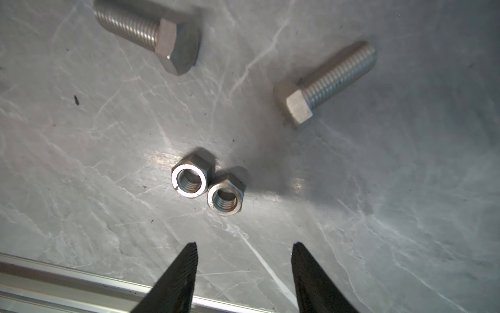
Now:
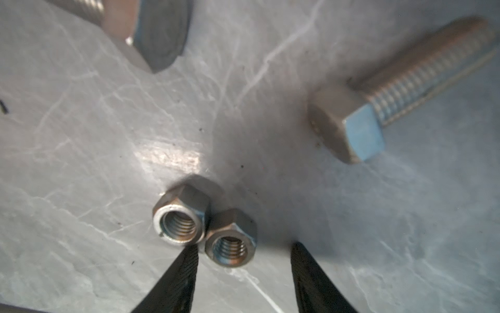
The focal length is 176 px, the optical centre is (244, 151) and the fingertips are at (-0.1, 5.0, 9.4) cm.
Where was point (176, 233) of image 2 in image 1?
[186, 188]
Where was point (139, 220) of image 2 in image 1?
[160, 184]
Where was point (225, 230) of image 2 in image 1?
[221, 184]
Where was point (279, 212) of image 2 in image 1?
[260, 175]
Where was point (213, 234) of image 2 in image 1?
[213, 188]
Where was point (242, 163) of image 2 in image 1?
[233, 138]
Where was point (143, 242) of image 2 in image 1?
[161, 202]
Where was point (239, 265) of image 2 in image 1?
[232, 214]
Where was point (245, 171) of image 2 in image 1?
[236, 144]
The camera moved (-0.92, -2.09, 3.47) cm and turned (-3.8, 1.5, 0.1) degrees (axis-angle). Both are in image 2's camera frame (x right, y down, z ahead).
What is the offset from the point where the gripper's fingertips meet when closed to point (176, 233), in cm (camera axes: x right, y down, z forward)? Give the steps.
In image 1: (186, 188)
Lens distortion: small
Without the rotation = (186, 188) rotated by (3.8, -1.5, -0.1) degrees = (182, 176)
Disparity in y = 176 - 233 = -57 px
Pixels from centre = 176 - 151 = 25 px
Depth = (focal length * move down - pixels from centre * move ahead) / disparity = (176 * (-2.09) - 25 * 3.47) / (-57) = (-367.84 - 86.75) / (-57) = -454.59 / (-57) = 8.0 cm
Right of the camera ≈ -3.1 cm
Down from the camera ≈ 3.5 cm
Offset = (right, down, depth) - fingertips = (-3.1, 3.5, 8.0) - (-0.1, 5.0, 9.4) = (-3.0, -1.5, -1.4) cm
Between the fingers? no
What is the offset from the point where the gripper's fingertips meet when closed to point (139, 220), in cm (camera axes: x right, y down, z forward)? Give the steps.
In image 1: (160, 184)
Lens distortion: small
Without the rotation = (160, 184) rotated by (3.8, -1.5, -0.1) degrees = (155, 173)
Disparity in y = 173 - 220 = -47 px
Pixels from centre = 173 - 151 = 22 px
Depth = (focal length * move down - pixels from centre * move ahead) / disparity = (176 * (-2.09) - 22 * 3.47) / (-47) = (-367.84 - 76.34) / (-47) = -444.18 / (-47) = 9.5 cm
Right of the camera ≈ -5.6 cm
Down from the camera ≈ 3.5 cm
Offset = (right, down, depth) - fingertips = (-5.6, 3.5, 9.5) - (-0.1, 5.0, 9.4) = (-5.5, -1.5, 0.1) cm
Between the fingers? no
